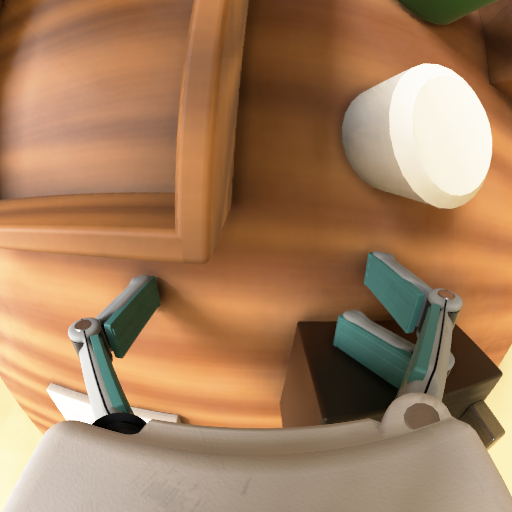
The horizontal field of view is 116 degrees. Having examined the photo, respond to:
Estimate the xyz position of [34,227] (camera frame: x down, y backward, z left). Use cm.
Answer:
(-0.8, -5.0, 6.0)

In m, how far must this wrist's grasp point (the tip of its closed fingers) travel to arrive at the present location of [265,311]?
0.017

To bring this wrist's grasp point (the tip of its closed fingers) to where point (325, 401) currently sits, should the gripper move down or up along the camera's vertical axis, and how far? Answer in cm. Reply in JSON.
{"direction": "down", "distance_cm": 3.8}

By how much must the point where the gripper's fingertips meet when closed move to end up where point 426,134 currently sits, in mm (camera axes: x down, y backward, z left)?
(-59, 67, -53)

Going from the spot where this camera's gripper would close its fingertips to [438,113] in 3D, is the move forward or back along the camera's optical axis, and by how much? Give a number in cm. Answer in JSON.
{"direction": "back", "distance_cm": 7.0}

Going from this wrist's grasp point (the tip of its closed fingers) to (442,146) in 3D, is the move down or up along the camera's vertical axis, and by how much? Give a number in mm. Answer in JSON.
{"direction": "up", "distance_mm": 57}

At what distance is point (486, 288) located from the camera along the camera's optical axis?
0.144 m

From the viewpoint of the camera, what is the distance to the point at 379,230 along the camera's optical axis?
4.93 inches

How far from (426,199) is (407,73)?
0.148 ft

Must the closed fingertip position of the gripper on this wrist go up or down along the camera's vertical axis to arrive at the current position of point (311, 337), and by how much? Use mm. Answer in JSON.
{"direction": "down", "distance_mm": 23}

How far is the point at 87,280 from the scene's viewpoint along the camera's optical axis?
13.2 centimetres

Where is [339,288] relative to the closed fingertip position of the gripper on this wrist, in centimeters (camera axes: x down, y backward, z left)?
(-0.1, -0.8, -4.5)

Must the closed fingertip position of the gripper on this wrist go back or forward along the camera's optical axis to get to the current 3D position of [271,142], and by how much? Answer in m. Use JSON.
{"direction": "back", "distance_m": 0.020}

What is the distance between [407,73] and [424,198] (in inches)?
1.75

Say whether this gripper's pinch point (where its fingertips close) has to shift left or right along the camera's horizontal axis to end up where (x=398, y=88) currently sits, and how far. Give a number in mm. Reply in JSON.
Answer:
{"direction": "right", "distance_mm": 44}

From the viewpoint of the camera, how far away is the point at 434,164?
0.065 meters

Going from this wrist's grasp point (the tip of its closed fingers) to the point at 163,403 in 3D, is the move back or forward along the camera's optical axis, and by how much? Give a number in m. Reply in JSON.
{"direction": "forward", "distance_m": 0.044}

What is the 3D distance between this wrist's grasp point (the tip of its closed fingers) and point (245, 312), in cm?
1.9

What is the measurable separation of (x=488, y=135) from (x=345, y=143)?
2.62 inches

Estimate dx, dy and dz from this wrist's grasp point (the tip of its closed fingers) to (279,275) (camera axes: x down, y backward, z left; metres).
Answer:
(-0.010, -0.004, -0.010)
